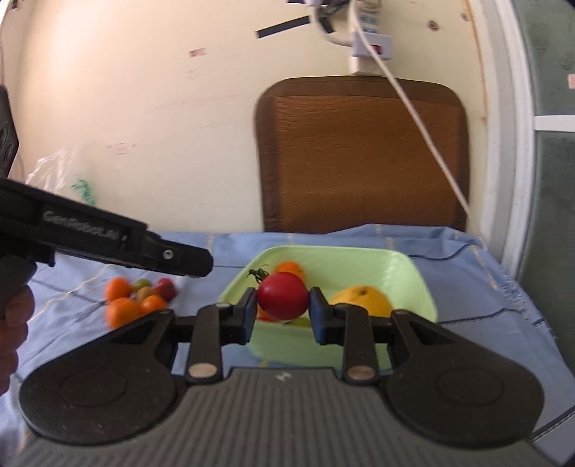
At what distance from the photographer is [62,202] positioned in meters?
0.07

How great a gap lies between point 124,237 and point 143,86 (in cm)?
51.2

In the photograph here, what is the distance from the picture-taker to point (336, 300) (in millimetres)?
206

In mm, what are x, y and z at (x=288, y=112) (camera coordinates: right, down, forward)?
(10, -192, 402)

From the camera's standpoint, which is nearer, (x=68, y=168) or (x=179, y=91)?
(x=179, y=91)

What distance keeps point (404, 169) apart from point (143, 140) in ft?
1.66

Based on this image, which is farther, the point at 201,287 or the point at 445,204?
the point at 445,204

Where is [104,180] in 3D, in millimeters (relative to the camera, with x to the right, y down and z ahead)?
(-414, -120, 520)

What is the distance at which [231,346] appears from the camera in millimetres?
225

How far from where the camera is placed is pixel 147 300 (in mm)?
254

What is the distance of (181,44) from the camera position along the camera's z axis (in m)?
0.41

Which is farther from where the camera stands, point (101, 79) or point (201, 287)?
point (101, 79)

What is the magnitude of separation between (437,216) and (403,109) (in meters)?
0.20

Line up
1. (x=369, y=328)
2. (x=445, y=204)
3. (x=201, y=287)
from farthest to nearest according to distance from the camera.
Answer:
(x=445, y=204) > (x=201, y=287) > (x=369, y=328)

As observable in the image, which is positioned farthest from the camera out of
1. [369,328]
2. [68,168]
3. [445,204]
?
[68,168]

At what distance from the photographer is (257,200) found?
48.2cm

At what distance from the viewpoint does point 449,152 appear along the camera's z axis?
387 millimetres

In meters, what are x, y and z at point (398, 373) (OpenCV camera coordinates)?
(0.027, 0.033, 0.052)

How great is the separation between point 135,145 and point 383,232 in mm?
520

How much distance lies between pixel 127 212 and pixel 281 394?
1.982 ft

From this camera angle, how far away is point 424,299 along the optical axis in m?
0.20

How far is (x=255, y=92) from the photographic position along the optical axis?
16.69 inches

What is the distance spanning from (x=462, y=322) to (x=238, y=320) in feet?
0.83
